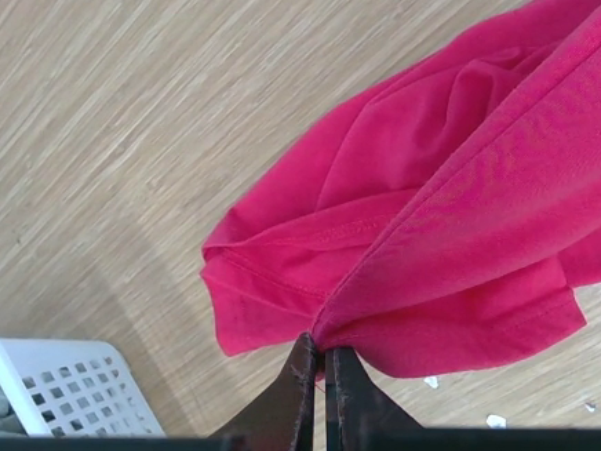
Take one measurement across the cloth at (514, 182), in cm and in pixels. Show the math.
Actual span ≈ 14.5 cm
Opposite edges: (449, 45), (582, 323)
Apparent span = √((582 − 449)² + (323 − 45)²) = 308 px
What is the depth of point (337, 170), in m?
0.284
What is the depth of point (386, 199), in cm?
27.6
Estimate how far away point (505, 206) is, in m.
0.187
